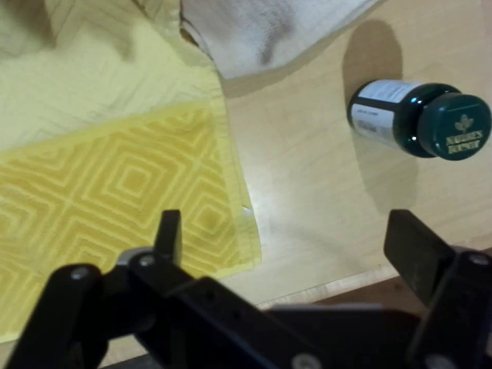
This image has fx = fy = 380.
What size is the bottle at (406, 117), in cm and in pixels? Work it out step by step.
True size ≈ 11.0 cm
Edge pixels: (347, 112), (491, 126)
Size in pixels = sqrt((491 - 347)^2 + (126 - 112)^2) = 145 px
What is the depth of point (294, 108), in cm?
32.3
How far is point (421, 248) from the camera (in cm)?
13.5
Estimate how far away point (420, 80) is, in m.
0.326
